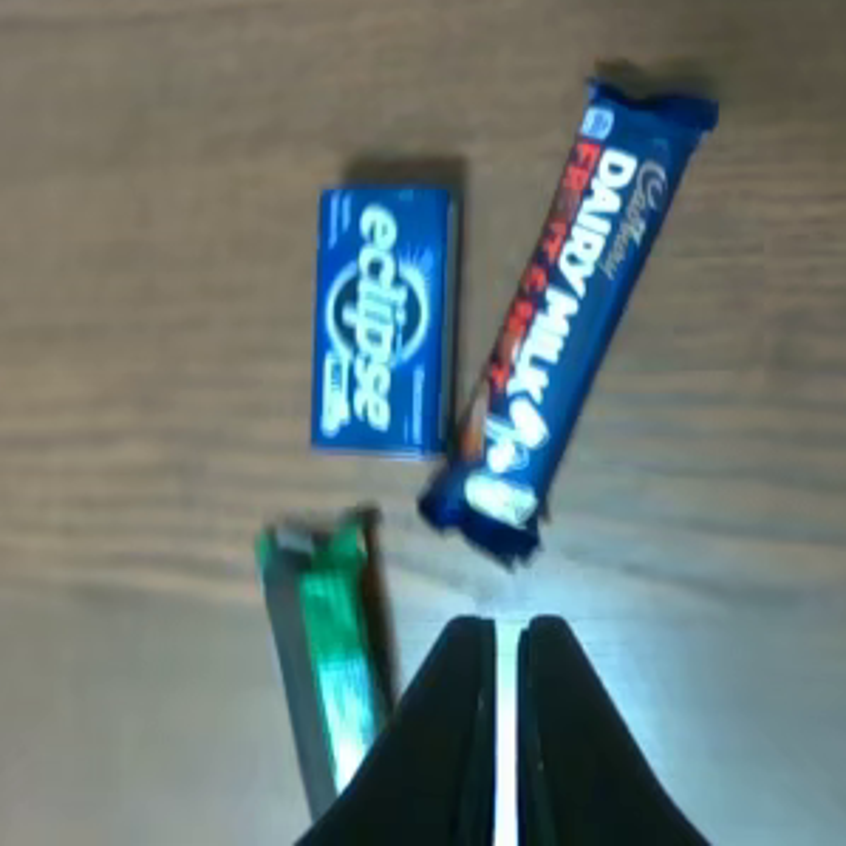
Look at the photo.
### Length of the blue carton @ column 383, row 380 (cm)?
7.6 cm

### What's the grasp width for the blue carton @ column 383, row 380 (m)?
0.039 m

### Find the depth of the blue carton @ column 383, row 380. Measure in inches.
10.3 in

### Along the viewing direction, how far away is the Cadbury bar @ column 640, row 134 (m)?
0.252 m

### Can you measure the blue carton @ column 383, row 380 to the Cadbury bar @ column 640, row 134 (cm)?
9.9 cm

